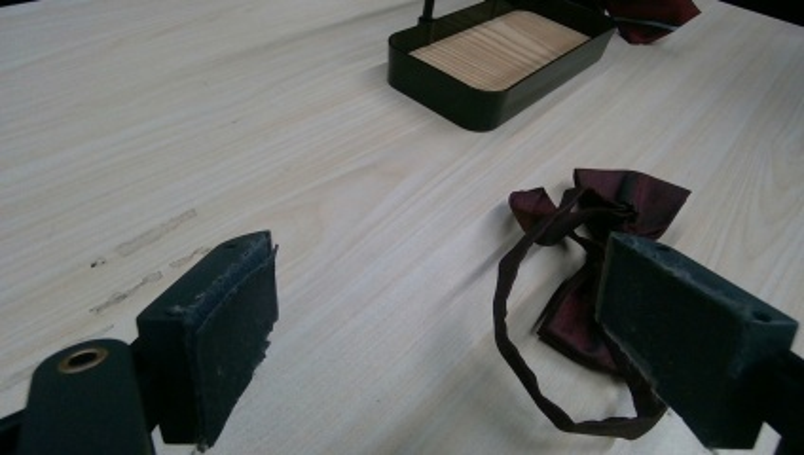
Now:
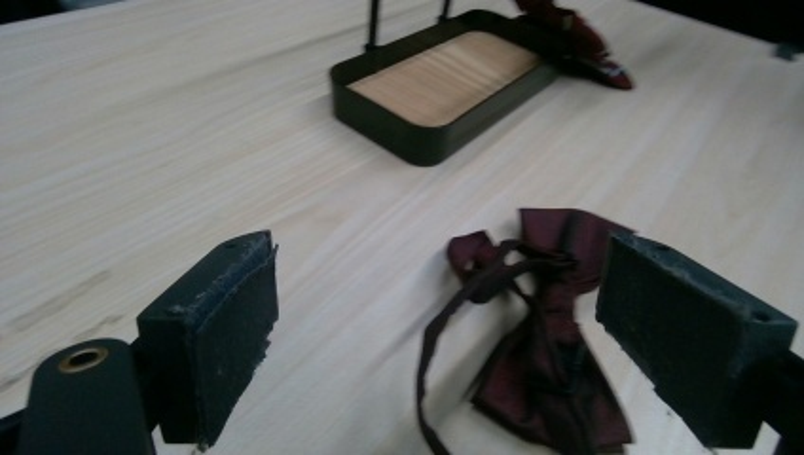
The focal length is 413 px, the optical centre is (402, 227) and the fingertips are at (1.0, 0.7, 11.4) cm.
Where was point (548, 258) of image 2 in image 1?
[611, 208]
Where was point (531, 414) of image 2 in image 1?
[597, 345]
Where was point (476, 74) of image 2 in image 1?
[525, 50]
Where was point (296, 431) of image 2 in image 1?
[378, 351]
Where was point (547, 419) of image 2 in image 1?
[611, 350]
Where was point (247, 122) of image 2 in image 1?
[309, 86]
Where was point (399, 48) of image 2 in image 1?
[448, 23]
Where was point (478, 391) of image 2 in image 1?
[544, 325]
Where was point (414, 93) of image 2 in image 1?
[468, 64]
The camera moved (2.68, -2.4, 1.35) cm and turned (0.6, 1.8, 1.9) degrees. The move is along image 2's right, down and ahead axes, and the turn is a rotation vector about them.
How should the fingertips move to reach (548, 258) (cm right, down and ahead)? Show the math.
Same point in image 1: (611, 208)
Lens distortion: small
Without the rotation = (611, 208) rotated by (-0.6, -1.8, -1.9) degrees = (594, 206)
Shift in y = 206 - 258 = -52 px
Pixels from centre = 206 - 227 = -21 px
Depth = (focal length * move down - pixels from centre * move ahead) / shift = (413 * (-2.4) - (-21) * 1.35) / (-52) = (-991.2 - (-28.35)) / (-52) = -962.85 / (-52) = 18.5 cm
Right of the camera = (x - centre x) * depth / focal length = (548 - 402) * 18.5 / 413 = 6.5 cm
Down from the camera = (y - centre y) * depth / focal length = (258 - 227) * 18.5 / 413 = 1.4 cm
Offset = (right, down, depth) - fingertips = (6.5, 1.4, 18.5) - (1.0, 0.7, 11.4) = (5.5, 0.7, 7.1) cm
Between the fingers? no
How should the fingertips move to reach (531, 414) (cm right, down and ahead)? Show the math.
Same point in image 1: (597, 345)
Lens distortion: small
Without the rotation = (597, 345) rotated by (-0.6, -1.8, -1.9) degrees = (586, 342)
Shift in y = 342 - 414 = -72 px
Pixels from centre = 342 - 227 = 115 px
Depth = (focal length * move down - pixels from centre * move ahead) / shift = (413 * (-2.4) - 115 * 1.35) / (-72) = (-991.2 - 155.25) / (-72) = -1146.45 / (-72) = 15.9 cm
Right of the camera = (x - centre x) * depth / focal length = (531 - 402) * 15.9 / 413 = 5.0 cm
Down from the camera = (y - centre y) * depth / focal length = (414 - 227) * 15.9 / 413 = 7.2 cm
Offset = (right, down, depth) - fingertips = (5.0, 7.2, 15.9) - (1.0, 0.7, 11.4) = (4.0, 6.5, 4.5) cm
Between the fingers? no
